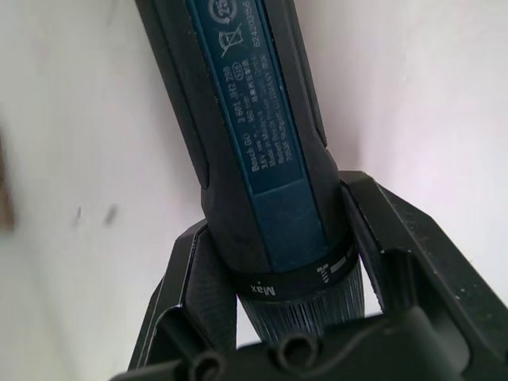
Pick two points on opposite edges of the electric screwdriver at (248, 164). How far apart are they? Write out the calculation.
Physical span ≈ 3.0 cm
Edges: (198, 178), (326, 144)
Span in the image = sqrt((326 - 198)^2 + (178 - 144)^2) = 132 px
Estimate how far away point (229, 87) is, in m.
0.06
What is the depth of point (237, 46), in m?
0.06
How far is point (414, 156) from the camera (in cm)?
10.4
